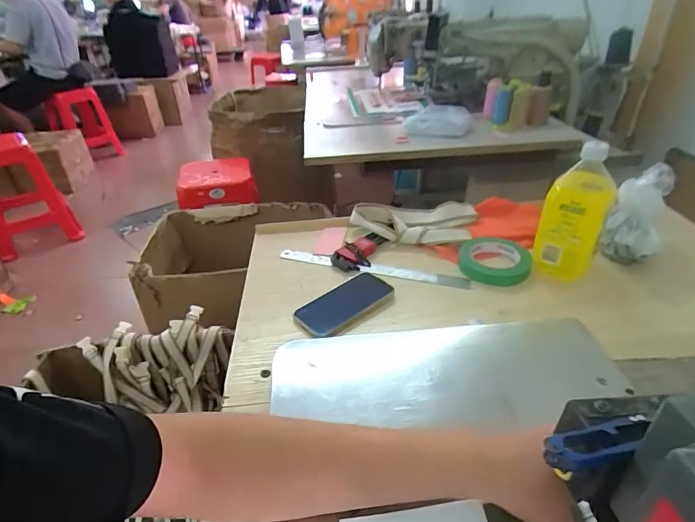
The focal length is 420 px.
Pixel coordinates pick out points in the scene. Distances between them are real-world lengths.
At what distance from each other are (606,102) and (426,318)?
1.21m

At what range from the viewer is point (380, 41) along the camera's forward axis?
1526mm

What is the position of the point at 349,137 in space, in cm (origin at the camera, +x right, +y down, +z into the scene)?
(0.8, -40.0, 134.2)

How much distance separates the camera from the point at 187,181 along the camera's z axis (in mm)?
1706

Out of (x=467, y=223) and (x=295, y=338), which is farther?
(x=467, y=223)

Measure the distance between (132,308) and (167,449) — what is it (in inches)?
74.18

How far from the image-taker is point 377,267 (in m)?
0.69

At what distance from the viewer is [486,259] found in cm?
69.8

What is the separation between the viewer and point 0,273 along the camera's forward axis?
1845 mm

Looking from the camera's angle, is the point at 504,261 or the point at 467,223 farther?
the point at 467,223

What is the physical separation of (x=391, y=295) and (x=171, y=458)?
367mm

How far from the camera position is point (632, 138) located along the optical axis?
1335 mm

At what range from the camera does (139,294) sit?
3.765 ft

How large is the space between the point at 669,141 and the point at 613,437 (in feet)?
4.91

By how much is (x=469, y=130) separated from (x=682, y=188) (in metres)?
0.67

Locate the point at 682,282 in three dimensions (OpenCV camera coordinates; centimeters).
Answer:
(49.8, 3.3, 61.8)

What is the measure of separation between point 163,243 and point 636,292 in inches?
54.53

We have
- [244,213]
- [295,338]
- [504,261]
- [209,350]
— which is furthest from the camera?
[244,213]

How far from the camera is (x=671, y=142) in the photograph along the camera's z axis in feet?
4.34

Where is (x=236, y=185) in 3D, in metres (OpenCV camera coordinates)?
(-0.440, -0.301, 1.656)

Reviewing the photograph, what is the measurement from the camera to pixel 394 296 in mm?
624

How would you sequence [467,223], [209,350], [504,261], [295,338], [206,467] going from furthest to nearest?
[209,350] → [467,223] → [504,261] → [295,338] → [206,467]

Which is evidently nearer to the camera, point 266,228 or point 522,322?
point 522,322
